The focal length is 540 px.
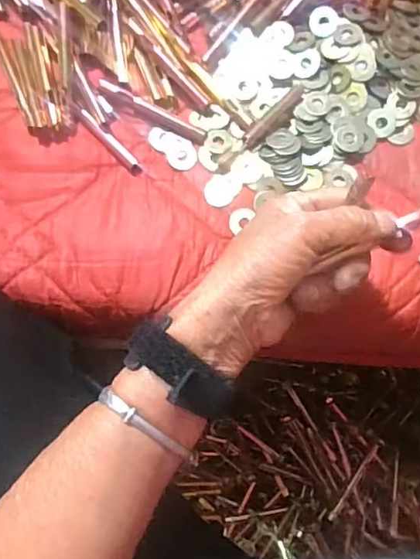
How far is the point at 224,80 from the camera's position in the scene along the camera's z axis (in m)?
0.425

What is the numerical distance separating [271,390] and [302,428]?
73 mm

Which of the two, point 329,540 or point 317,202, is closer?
point 317,202

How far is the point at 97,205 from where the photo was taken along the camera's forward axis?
394 mm

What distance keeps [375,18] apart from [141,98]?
0.194 meters

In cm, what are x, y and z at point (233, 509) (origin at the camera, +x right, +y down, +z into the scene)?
(2.9, 27.8, 63.8)

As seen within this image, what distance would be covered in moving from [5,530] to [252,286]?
6.90 inches

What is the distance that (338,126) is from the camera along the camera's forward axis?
16.21 inches

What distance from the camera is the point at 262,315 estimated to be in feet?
0.980

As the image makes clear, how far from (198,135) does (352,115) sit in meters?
0.119

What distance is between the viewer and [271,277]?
0.946ft

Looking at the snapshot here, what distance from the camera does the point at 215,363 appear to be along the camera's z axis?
29.6 cm

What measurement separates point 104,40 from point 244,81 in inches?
4.34

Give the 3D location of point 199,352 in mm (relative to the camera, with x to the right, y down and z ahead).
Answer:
(-5, 40, 289)

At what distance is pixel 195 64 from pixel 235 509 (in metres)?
0.491

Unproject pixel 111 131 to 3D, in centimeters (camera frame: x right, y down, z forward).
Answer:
(-7.3, -11.0, 41.1)

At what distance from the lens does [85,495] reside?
268 mm

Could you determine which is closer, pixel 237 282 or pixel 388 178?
pixel 237 282

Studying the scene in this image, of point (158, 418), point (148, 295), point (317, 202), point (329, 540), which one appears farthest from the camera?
point (329, 540)

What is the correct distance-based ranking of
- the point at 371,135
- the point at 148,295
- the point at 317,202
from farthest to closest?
the point at 371,135
the point at 148,295
the point at 317,202

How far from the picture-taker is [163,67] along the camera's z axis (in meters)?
0.422

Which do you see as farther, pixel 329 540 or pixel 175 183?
pixel 329 540

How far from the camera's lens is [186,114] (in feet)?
1.368
